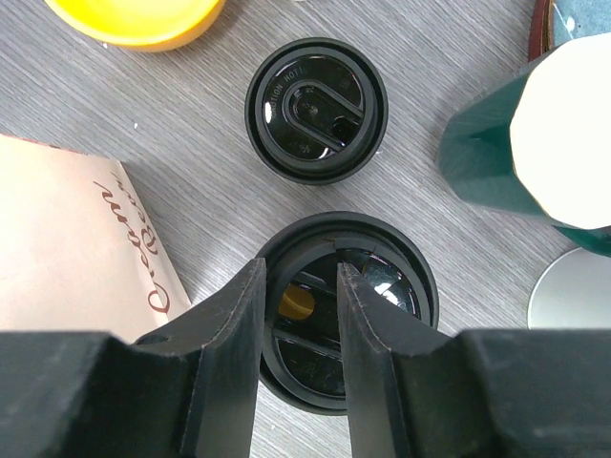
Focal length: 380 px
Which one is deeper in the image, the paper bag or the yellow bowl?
the yellow bowl

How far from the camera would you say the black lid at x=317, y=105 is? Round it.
0.22 m

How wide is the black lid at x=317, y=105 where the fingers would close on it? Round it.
0.09 m

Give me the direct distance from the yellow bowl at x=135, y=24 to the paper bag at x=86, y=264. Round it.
0.16 m

